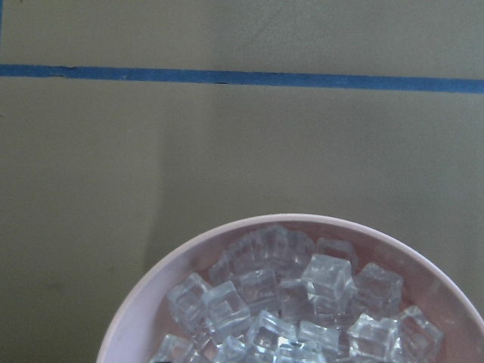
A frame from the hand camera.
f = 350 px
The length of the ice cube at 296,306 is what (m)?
That's around 0.025 m.
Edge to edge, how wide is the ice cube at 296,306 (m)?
Maybe 0.017 m.
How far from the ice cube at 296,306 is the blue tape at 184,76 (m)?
About 0.187 m.
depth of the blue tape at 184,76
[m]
About 0.274 m from the camera.
